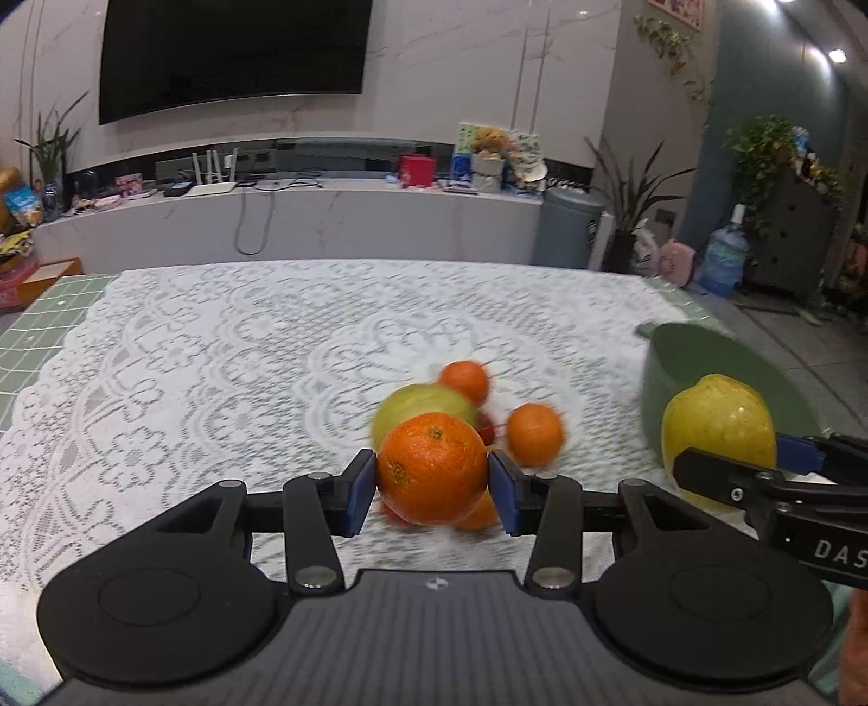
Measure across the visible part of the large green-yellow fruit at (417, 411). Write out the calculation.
True size ≈ 6.3 cm
Opposite edges: (372, 422), (468, 400)
Apparent size = √((468 − 372)² + (422 − 400)²) = 98 px
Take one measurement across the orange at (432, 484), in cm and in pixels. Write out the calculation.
True size ≈ 4.2 cm
Opposite edges: (432, 412), (432, 524)
Apparent size = 524 − 412 = 112 px
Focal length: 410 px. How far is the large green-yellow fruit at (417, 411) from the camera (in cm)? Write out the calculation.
Depth = focal length × true size / apparent size = 410 × 6.3 / 98 = 26.4 cm
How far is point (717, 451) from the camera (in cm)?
14.9
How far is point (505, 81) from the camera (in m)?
1.516
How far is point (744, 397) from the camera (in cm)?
15.2
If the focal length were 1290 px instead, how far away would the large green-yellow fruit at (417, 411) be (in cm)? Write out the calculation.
Depth = focal length × true size / apparent size = 1290 × 6.3 / 98 = 82.9 cm
